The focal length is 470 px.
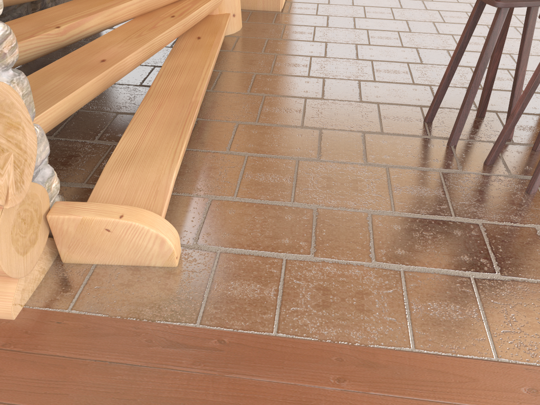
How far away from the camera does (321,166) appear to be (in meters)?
2.69

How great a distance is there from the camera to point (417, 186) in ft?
8.39

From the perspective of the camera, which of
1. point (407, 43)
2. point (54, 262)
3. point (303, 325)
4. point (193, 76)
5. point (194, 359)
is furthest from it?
point (407, 43)

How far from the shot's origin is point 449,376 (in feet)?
5.44

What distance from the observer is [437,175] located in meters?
2.65

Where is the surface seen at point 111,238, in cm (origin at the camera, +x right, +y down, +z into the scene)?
(-66, 15, 195)

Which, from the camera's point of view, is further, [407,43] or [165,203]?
[407,43]

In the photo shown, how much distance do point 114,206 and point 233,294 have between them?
61 centimetres

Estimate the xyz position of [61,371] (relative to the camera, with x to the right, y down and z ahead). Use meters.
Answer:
(-0.73, 0.59, 1.64)

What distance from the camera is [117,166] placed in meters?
2.30

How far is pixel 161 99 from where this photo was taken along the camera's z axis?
2.89 m

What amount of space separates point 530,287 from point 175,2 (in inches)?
131

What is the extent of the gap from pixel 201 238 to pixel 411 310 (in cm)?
98

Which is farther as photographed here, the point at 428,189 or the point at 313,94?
the point at 313,94

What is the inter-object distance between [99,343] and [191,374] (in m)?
0.37

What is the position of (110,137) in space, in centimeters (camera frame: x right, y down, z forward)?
(-99, -40, 290)

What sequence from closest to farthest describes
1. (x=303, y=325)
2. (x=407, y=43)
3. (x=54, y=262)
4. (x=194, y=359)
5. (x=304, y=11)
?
1. (x=194, y=359)
2. (x=303, y=325)
3. (x=54, y=262)
4. (x=407, y=43)
5. (x=304, y=11)

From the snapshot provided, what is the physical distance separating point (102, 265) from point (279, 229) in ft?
2.68

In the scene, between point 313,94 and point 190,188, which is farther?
point 313,94

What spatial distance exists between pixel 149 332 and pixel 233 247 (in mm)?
556

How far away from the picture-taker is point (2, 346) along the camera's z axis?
5.62 feet

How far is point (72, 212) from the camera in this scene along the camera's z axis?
1.90 m

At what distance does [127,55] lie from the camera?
109 inches
